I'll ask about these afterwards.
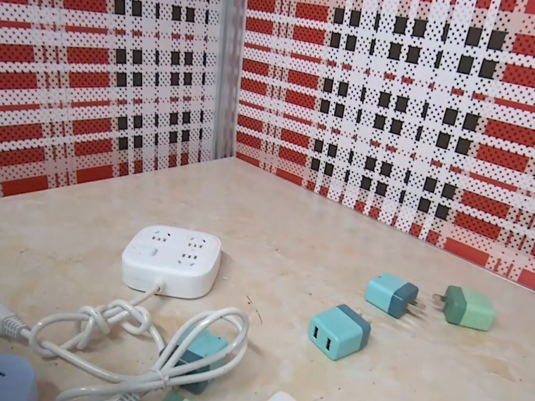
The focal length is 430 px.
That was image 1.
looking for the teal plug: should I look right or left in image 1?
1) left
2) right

2) right

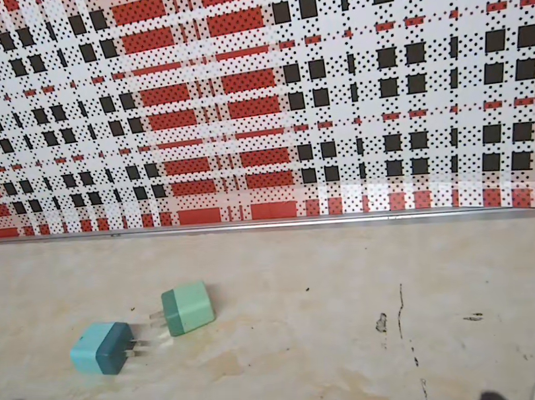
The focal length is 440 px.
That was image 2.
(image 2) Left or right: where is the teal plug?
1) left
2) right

1) left

